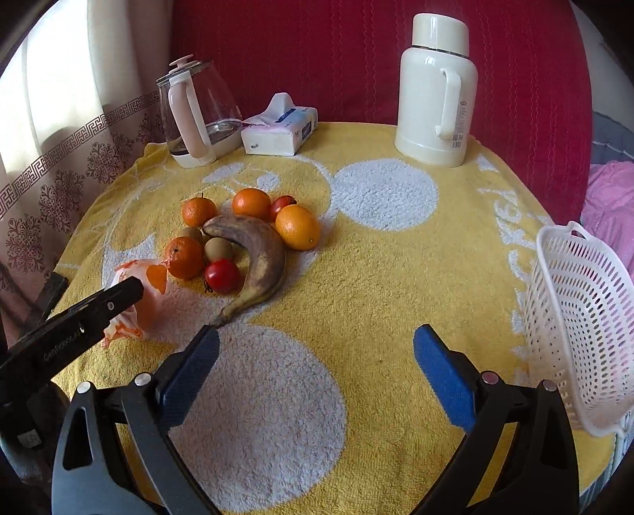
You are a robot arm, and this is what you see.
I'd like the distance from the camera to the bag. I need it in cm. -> About 15.7 centimeters.
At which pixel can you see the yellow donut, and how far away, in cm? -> Yellow donut not visible.
